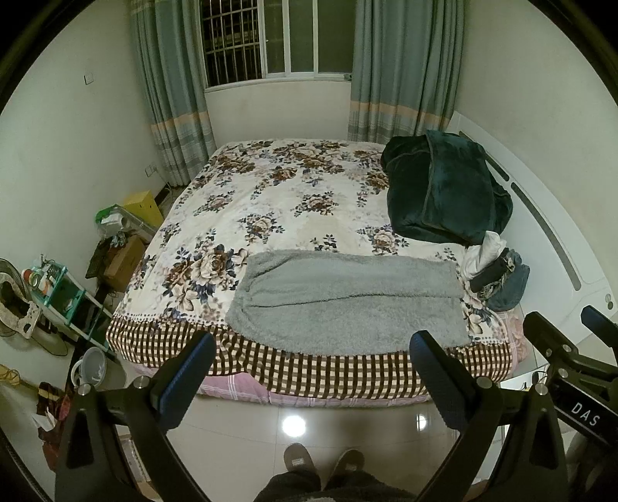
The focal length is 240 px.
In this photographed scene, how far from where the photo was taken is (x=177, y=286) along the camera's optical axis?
83.0 centimetres

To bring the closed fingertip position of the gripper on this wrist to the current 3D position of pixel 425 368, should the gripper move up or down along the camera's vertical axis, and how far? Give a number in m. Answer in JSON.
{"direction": "down", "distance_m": 0.022}

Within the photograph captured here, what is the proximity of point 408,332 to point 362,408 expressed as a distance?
50.4cm

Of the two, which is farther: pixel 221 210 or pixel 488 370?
pixel 221 210

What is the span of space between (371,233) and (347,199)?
0.871ft

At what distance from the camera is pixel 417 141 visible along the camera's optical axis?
44.64 inches

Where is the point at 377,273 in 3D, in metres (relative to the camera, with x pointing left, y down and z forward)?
(-0.241, 0.054, 0.865)

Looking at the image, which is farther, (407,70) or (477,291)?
(407,70)

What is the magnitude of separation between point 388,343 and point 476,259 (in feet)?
1.885

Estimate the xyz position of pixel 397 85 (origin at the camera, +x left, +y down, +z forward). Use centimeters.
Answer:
(-66.6, -138.7, 141.1)

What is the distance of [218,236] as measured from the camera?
100.3cm

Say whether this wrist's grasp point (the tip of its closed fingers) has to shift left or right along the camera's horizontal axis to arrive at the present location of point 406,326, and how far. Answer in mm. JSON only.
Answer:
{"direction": "right", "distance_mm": 314}

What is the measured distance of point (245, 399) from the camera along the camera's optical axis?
0.686 meters

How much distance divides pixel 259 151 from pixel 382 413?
185.1cm

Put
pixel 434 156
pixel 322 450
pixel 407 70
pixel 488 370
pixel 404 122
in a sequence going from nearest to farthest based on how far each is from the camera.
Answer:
pixel 488 370 → pixel 322 450 → pixel 434 156 → pixel 407 70 → pixel 404 122

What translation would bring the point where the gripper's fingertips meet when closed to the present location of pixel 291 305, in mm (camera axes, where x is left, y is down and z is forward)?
(75, 119, 646)

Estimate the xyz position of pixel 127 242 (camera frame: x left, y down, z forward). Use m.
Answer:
(1.419, -0.132, 1.384)

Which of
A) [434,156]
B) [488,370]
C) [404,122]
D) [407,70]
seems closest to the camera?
[488,370]

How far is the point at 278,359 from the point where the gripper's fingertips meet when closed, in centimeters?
60.7

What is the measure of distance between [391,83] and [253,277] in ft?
5.855

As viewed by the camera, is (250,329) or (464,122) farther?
(464,122)

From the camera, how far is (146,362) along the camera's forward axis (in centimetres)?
64.8

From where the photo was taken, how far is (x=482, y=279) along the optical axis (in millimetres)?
810

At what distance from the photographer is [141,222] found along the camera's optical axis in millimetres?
1478

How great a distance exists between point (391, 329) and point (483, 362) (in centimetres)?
40.5

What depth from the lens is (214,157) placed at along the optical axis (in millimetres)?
1613

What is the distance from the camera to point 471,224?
90.0cm
